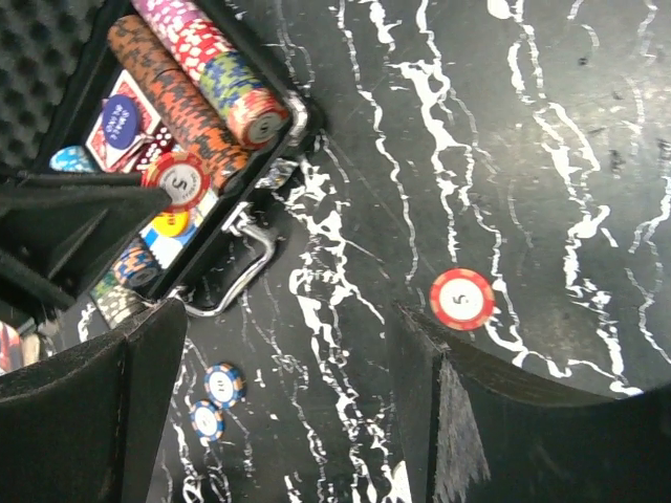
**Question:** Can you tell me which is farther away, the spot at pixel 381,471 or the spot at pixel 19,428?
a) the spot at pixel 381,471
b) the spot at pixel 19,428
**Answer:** a)

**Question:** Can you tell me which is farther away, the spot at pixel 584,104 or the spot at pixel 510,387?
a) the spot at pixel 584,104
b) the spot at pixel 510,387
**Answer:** a)

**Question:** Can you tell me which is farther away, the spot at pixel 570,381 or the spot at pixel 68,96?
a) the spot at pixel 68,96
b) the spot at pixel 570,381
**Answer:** a)

